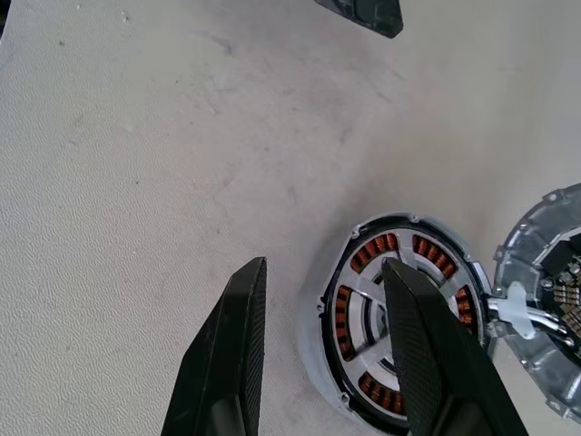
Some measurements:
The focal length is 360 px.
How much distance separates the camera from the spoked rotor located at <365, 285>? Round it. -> Approximately 0.15 metres
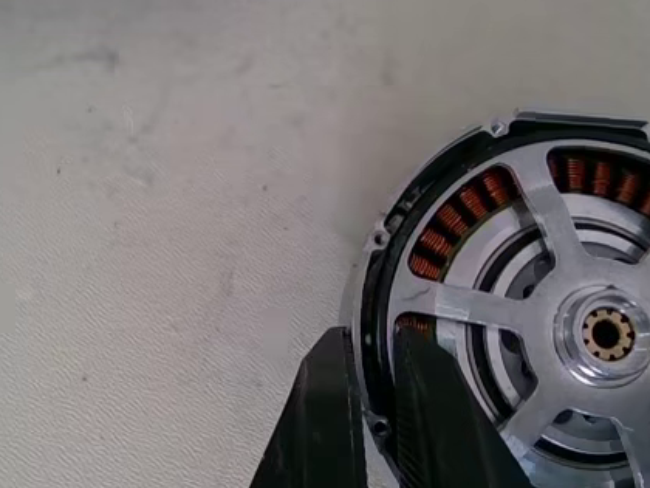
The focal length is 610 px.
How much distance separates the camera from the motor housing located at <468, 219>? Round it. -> Approximately 0.11 metres
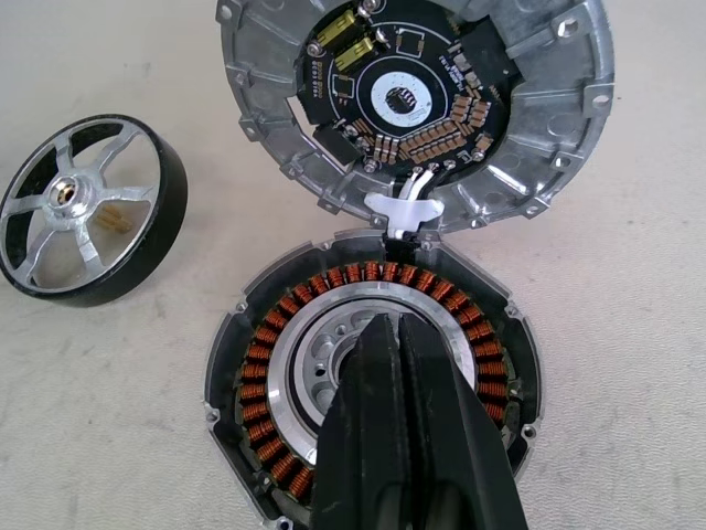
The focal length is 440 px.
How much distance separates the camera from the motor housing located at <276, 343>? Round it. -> Approximately 0.13 metres
